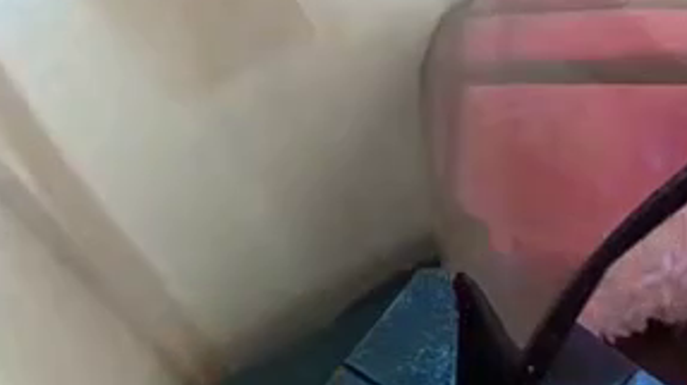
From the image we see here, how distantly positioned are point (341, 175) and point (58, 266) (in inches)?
3.29

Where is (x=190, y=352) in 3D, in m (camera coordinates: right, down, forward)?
(-0.046, 0.049, 0.245)

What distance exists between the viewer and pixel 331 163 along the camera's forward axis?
0.23 m

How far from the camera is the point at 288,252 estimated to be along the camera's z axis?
9.39 inches

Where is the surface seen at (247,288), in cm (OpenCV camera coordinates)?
(-2.8, 2.9, 24.1)

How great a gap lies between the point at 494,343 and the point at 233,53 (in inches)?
5.72

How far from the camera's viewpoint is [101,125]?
0.21 m

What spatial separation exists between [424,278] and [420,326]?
0.059 ft

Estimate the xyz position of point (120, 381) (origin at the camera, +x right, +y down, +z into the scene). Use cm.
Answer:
(-6.7, 5.7, 24.5)

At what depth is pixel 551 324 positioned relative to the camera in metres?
0.09

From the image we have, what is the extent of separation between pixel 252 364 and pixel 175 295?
0.03 meters

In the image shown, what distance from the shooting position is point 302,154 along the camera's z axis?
8.99 inches

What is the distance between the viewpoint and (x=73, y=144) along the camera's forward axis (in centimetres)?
21.6

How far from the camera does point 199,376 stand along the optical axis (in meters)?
0.25

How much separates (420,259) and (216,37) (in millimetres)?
92

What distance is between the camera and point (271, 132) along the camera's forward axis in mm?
224

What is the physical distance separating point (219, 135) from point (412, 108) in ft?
0.18

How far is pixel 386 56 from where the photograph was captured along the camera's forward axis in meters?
0.22
